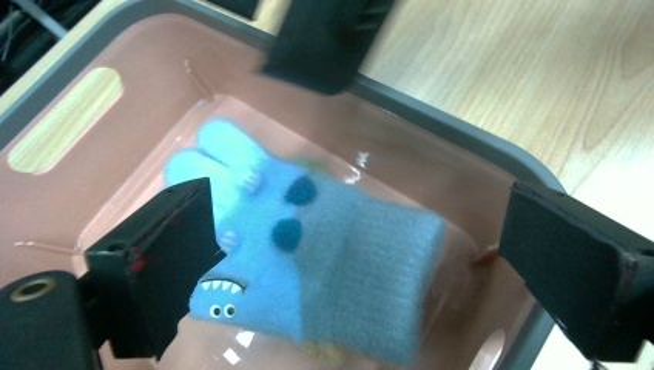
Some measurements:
**Question:** Is the surface at [440, 171] nearer to the point the photo was taken from than the surface at [51, 119]?
**Answer:** Yes.

**Question:** Could you estimate how far the surface at [407, 159] is from the camera?
**Answer:** ~17.0 cm.

**Question:** What depth does the camera see the surface at [182, 265] at?
**Answer:** ~7.9 cm.

**Question:** What's the depth to the surface at [383, 296]?
**Answer:** ~12.3 cm.

**Question:** How far back from the lens is the surface at [125, 74]?
**Answer:** ~22.2 cm.

**Question:** What depth does the camera see the surface at [28, 201] at?
**Answer:** ~21.0 cm.

**Question:** If you measured straight from the surface at [125, 74] to the surface at [28, 201] with a ruler, what would you get?
**Answer:** ~10.1 cm.

**Question:** What distance separates the surface at [182, 265] from the surface at [440, 171]?
**Answer:** ~12.1 cm.

